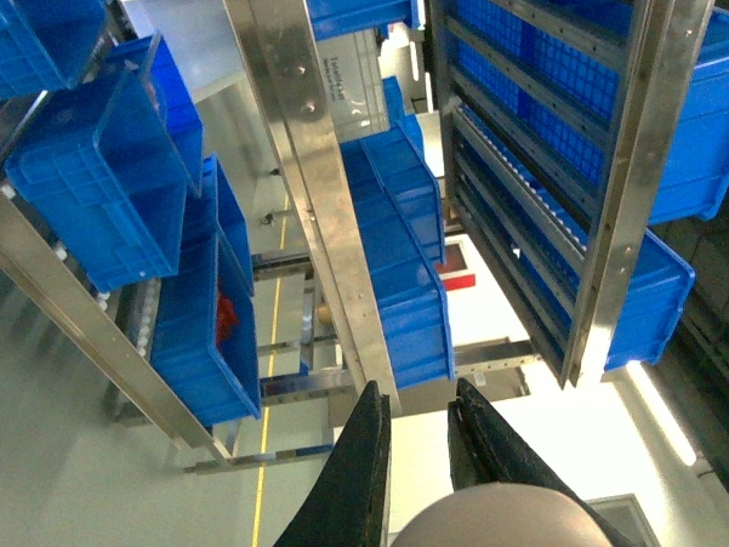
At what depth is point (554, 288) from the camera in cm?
127.7

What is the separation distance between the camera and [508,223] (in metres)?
1.48

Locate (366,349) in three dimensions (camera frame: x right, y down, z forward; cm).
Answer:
(0.6, 16.4, 104.2)

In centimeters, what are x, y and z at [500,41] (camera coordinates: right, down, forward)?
(35.4, -60.5, 126.4)

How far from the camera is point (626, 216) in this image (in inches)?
34.55

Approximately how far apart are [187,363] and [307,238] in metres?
0.55

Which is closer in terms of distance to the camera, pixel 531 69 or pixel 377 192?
pixel 531 69

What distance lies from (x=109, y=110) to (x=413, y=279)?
0.71m

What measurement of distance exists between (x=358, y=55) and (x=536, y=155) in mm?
548

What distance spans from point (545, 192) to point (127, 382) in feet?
3.84

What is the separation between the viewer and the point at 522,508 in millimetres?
63

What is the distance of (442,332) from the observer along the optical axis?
1116 mm

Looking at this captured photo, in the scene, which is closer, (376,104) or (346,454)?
(346,454)

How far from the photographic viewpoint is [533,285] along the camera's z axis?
4.744 feet

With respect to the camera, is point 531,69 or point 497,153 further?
point 497,153

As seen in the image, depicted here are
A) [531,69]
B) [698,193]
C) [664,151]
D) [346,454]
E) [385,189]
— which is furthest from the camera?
[385,189]

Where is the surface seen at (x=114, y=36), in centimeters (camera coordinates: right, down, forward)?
(-71.4, -67.9, 140.0)

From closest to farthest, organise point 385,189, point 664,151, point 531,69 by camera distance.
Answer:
point 664,151
point 531,69
point 385,189

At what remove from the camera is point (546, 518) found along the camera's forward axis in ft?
0.20

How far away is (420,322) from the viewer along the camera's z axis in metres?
1.10

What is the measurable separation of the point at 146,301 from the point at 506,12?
1.13 metres

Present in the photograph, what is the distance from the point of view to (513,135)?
4.178 ft

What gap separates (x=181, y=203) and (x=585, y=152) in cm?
95.2
